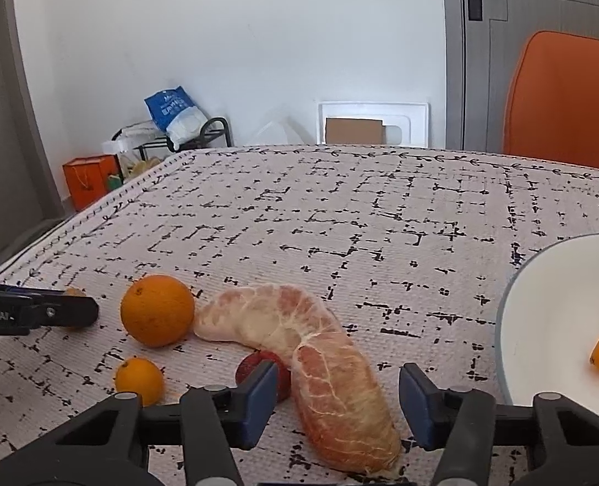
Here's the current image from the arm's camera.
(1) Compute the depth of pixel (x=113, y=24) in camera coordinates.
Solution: around 182.3 centimetres
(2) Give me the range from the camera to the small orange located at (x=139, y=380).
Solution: around 17.4 centimetres
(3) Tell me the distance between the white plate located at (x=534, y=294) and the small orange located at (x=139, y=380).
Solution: around 18.9 centimetres
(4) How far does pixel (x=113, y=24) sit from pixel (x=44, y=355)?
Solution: around 220.2 centimetres
